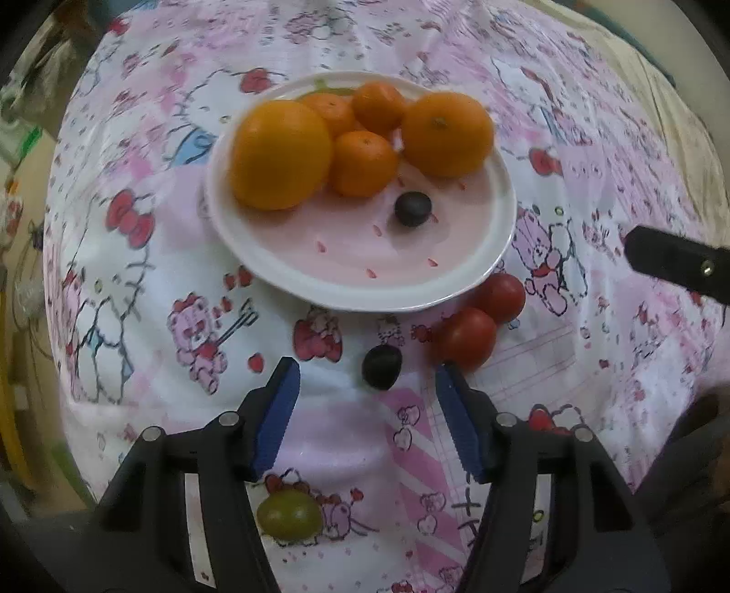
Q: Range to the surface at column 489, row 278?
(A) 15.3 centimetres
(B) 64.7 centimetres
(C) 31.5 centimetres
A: A
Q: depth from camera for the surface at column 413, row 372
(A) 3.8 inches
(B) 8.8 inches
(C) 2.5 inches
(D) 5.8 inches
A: D
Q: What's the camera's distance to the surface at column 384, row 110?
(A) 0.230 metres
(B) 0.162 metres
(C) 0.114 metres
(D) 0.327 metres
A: B
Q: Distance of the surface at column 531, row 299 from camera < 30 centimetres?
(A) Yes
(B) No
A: A
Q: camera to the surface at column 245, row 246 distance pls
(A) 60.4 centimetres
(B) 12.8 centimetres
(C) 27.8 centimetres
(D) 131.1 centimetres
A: B
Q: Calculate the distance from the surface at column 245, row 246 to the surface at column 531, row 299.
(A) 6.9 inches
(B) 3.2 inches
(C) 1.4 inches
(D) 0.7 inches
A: A
